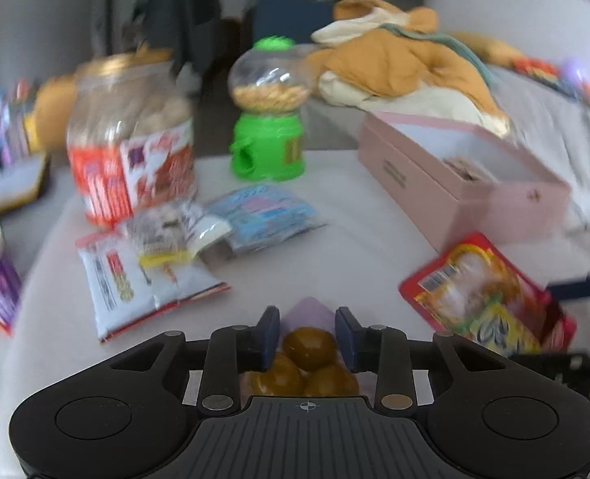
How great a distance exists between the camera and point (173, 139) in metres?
0.22

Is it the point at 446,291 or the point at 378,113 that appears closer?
the point at 446,291

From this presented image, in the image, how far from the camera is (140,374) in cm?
6.6

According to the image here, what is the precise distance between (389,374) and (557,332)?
17.9 centimetres

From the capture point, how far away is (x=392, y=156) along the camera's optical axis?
0.969 feet

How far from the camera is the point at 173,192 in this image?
23.8 centimetres

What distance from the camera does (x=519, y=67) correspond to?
78.7 centimetres

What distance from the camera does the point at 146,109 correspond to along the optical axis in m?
0.20

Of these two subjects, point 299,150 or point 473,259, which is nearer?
point 473,259

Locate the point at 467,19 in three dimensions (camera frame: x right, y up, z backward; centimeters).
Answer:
(86.1, 112.8, -105.6)

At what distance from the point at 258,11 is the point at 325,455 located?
1533 mm

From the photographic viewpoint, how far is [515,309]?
0.531 ft

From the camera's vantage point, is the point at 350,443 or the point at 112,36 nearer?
the point at 350,443

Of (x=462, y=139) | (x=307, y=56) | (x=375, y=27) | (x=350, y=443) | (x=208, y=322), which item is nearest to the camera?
(x=350, y=443)

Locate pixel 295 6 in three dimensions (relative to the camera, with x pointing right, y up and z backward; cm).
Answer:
(-1.1, 110.2, -113.1)

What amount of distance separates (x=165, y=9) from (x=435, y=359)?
1.31 metres

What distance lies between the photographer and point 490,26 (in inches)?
37.30

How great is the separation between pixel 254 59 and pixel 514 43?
4.475ft

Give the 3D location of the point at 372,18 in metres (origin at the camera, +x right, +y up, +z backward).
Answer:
(0.297, 0.877, -0.945)

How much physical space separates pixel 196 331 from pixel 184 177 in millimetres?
142

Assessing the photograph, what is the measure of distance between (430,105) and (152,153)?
2.590 ft

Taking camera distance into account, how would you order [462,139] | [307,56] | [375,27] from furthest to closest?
[307,56] > [375,27] > [462,139]

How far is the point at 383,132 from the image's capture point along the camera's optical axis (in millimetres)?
306
